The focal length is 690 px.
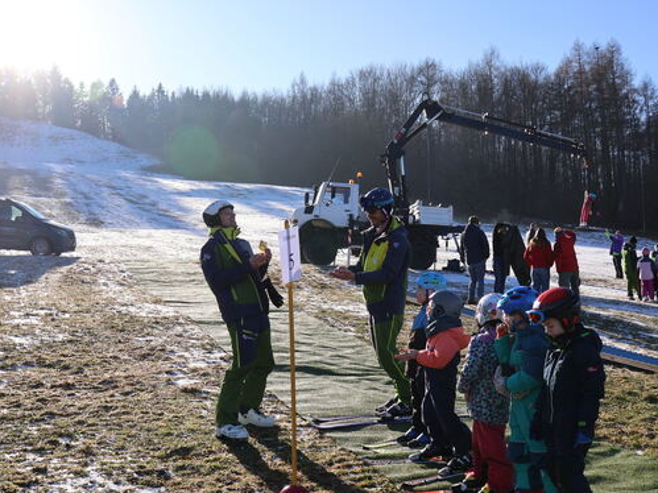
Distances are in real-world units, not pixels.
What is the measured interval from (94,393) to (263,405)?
1.79 m

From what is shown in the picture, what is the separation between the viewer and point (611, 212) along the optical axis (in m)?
56.2

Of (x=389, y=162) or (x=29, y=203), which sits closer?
(x=389, y=162)

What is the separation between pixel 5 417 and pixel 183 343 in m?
3.48

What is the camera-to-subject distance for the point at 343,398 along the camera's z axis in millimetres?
7090

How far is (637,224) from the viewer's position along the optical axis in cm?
5458

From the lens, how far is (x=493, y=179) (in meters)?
61.1

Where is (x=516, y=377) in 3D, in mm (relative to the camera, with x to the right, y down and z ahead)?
(1082, 759, 3928)

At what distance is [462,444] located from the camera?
191 inches

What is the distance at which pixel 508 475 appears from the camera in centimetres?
429

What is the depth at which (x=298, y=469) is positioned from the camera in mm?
5070

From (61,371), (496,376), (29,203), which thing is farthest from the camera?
(29,203)

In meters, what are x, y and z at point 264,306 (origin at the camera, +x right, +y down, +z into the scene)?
(-0.54, 0.50, 5.83)

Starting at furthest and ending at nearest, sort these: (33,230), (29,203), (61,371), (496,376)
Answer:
(29,203) > (33,230) > (61,371) > (496,376)

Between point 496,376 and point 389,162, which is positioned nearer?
point 496,376

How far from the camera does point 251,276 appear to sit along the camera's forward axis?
573 centimetres

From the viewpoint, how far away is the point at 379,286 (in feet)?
19.3

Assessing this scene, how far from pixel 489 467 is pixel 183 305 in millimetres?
9422

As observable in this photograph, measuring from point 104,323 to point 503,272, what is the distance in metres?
8.21

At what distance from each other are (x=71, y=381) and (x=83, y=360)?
1.10 meters

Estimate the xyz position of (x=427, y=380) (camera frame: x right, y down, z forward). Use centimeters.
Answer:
(72, 98, 500)

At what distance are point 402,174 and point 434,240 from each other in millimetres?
2792

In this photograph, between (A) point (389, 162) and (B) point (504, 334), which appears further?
(A) point (389, 162)
